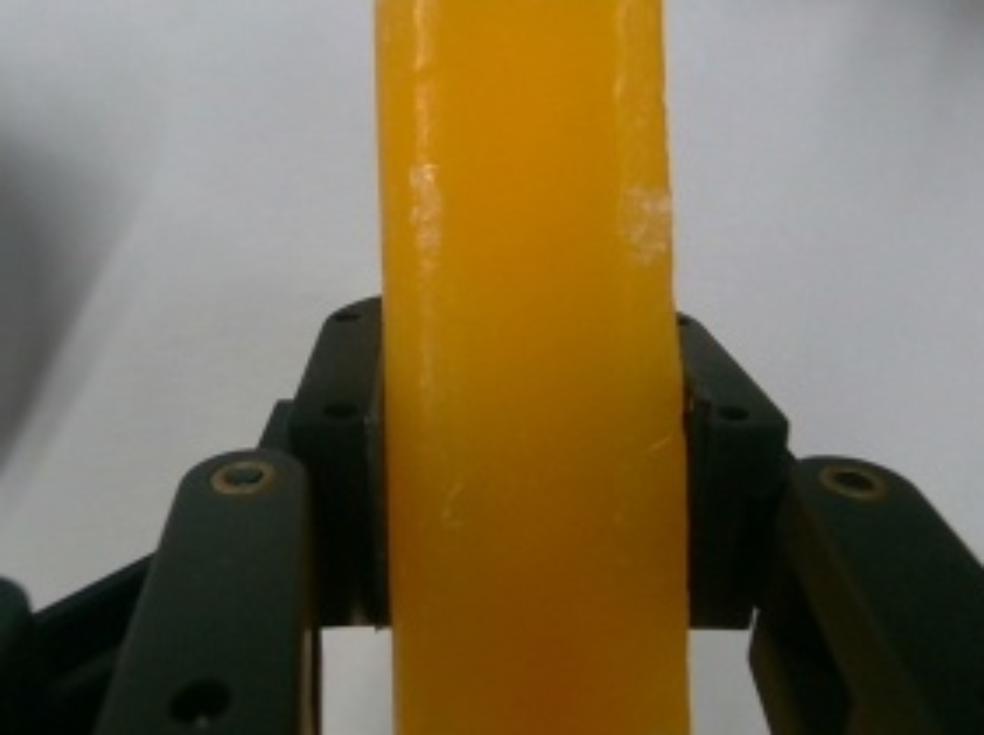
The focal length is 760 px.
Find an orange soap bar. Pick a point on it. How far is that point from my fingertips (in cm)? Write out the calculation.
Where the fingertips would meet: pixel (489, 349), depth ≈ 10.8 cm
Orange soap bar: pixel (530, 320), depth ≈ 8.2 cm
Ahead = object depth − fingertip depth = 8.2 − 10.8 = -2.6 cm
Right of the fingertips ≈ 0.3 cm
Down from the fingertips ≈ -0.2 cm
Straight-line distance = √(ahead² + right² + down²) = √((-2.6)² + 0.3² + (-0.2)²) = 2.6 cm
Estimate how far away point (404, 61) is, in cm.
8.4
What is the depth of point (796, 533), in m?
0.075
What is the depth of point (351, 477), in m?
0.082
